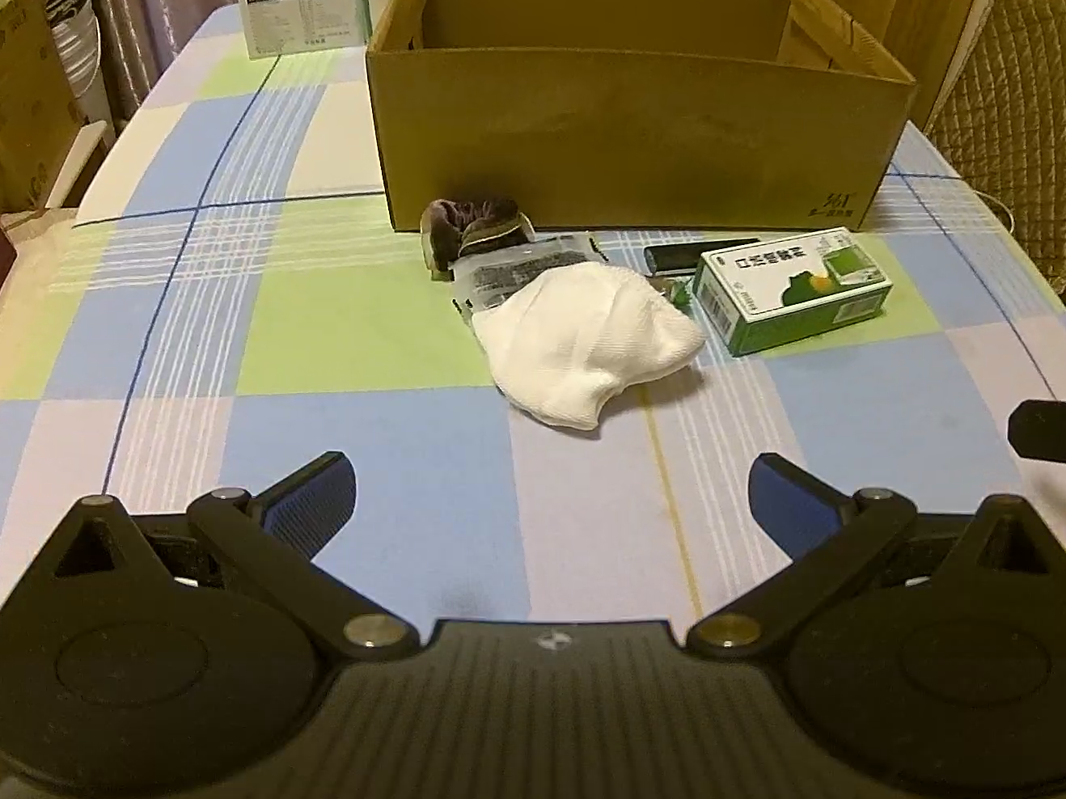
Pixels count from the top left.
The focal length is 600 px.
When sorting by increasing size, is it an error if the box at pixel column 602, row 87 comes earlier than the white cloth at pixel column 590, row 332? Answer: yes
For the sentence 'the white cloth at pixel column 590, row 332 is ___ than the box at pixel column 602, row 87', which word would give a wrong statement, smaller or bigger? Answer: bigger
